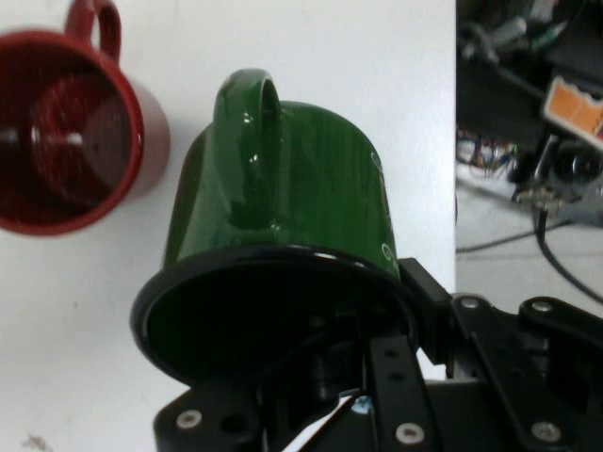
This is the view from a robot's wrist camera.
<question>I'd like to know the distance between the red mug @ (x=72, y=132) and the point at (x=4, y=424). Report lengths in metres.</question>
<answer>It comes to 0.198m.</answer>
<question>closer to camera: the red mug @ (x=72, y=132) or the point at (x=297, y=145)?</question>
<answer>The point at (x=297, y=145) is closer to the camera.</answer>
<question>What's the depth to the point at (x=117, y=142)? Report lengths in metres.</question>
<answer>Approximately 0.352m.</answer>
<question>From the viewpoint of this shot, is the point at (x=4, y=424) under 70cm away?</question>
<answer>yes</answer>
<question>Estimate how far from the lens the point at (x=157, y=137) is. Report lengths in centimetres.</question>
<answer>Estimated at 30.9cm.</answer>
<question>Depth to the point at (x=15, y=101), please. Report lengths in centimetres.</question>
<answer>The point at (x=15, y=101) sits about 31.7cm away.</answer>
